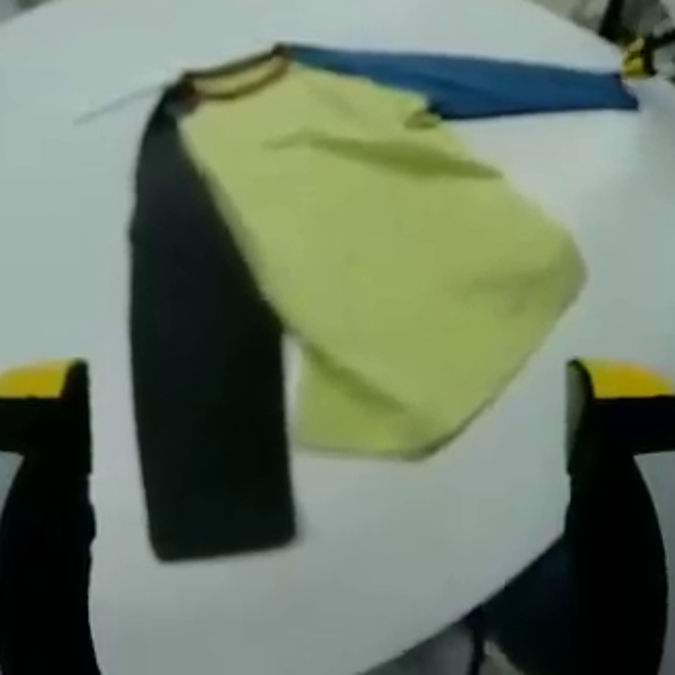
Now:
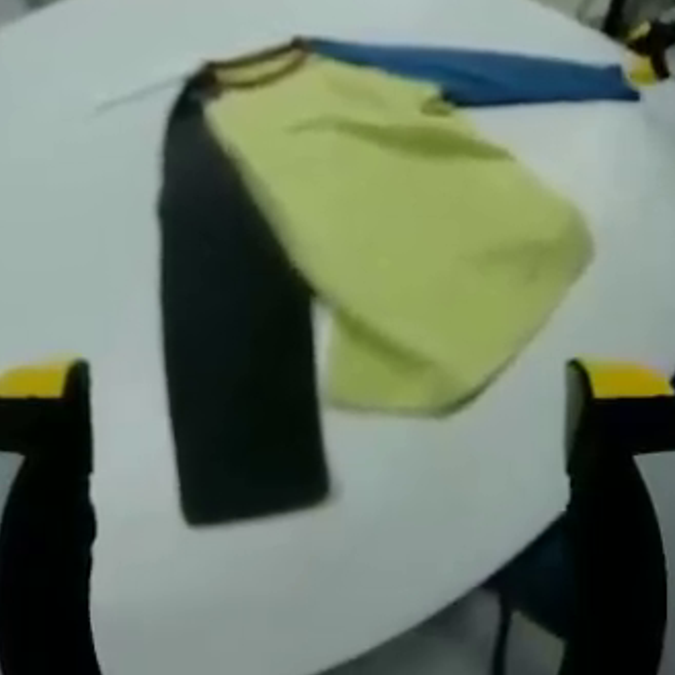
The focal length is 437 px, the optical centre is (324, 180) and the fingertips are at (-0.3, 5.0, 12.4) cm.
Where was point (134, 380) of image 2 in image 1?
[105, 407]
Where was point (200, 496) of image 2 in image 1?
[169, 532]
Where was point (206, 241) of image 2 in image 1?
[178, 263]
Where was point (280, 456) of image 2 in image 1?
[249, 492]
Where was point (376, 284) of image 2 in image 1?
[351, 316]
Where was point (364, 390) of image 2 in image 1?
[335, 431]
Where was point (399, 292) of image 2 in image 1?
[374, 326]
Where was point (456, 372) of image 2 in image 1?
[433, 413]
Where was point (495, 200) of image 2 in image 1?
[481, 222]
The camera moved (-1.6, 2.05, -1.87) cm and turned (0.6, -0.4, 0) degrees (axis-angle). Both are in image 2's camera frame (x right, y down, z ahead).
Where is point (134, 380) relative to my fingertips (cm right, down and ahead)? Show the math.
In image 1: (105, 407)
Lens distortion: too large to triangulate
Estimated depth ≈ 24.7 cm
Right of the camera ≈ -12.6 cm
Down from the camera ≈ 13.2 cm
From the fingertips = (right, down, depth) - fingertips = (-12.6, 13.2, 24.7) - (-0.3, 5.0, 12.4) = (-12.3, 8.2, 12.3) cm
Is that point where the fingertips would close? no
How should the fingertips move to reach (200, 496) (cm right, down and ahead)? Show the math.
In image 1: (169, 532)
Lens distortion: too large to triangulate
Estimated depth ≈ 19.4 cm
Right of the camera ≈ -7.1 cm
Down from the camera ≈ 18.1 cm
From the fingertips = (right, down, depth) - fingertips = (-7.1, 18.1, 19.4) - (-0.3, 5.0, 12.4) = (-6.8, 13.1, 7.0) cm
Is that point where the fingertips would close? no
